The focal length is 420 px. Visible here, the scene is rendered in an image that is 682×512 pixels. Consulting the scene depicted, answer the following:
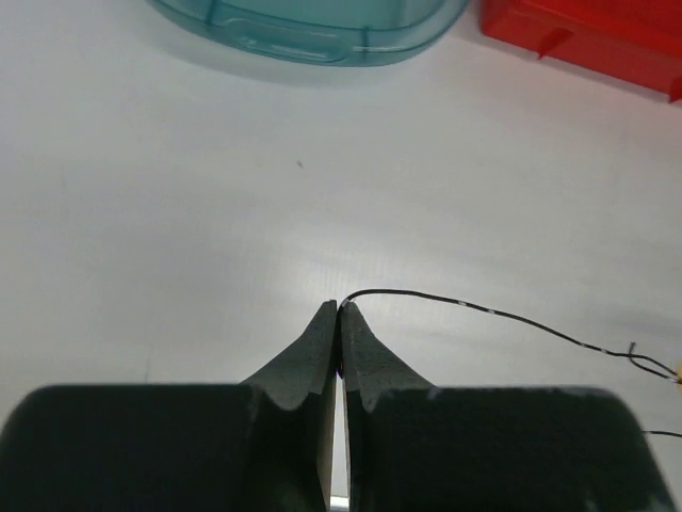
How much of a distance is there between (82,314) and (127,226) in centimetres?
7.8

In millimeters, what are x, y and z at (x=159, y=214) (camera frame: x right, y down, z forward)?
(-135, -44, 337)

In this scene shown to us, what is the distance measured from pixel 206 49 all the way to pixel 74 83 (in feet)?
0.353

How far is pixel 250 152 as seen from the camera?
345mm

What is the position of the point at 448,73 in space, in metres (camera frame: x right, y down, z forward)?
(0.113, -0.177, 0.363)

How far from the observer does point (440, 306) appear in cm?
36.8

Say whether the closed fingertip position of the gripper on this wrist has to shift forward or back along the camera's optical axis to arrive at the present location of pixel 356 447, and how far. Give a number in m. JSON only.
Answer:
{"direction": "back", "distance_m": 0.105}

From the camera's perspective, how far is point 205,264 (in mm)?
342

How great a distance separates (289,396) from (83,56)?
374 millimetres

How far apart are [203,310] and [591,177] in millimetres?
384

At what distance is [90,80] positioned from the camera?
33.0 cm

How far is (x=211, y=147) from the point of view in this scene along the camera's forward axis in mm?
342

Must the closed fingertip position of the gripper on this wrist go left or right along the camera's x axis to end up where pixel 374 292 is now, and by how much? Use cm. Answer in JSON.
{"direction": "right", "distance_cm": 4.5}

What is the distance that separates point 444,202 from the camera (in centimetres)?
36.7

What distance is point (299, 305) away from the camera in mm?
352

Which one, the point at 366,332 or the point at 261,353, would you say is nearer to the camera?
the point at 366,332

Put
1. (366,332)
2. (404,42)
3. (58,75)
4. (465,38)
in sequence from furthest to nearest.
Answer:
(465,38) > (58,75) > (404,42) > (366,332)

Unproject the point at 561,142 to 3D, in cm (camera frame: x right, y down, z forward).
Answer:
(22.7, -12.0, 37.8)

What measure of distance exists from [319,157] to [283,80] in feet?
0.234

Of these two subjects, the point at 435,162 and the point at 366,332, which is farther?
the point at 435,162

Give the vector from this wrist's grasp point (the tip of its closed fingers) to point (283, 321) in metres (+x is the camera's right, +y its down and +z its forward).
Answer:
(-0.033, 0.028, 0.201)

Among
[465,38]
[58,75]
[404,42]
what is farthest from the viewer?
[465,38]

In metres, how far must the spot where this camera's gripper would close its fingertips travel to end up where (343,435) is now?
0.108

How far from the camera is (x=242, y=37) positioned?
267 millimetres

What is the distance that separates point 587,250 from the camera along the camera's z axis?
38.5cm

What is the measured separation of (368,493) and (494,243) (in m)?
0.360

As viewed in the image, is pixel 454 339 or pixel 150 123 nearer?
pixel 150 123
